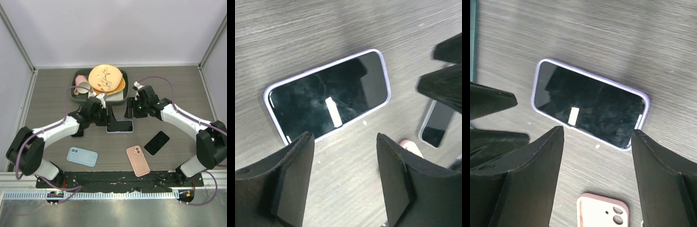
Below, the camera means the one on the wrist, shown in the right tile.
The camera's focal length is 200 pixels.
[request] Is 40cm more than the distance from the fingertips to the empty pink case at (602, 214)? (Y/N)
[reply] Y
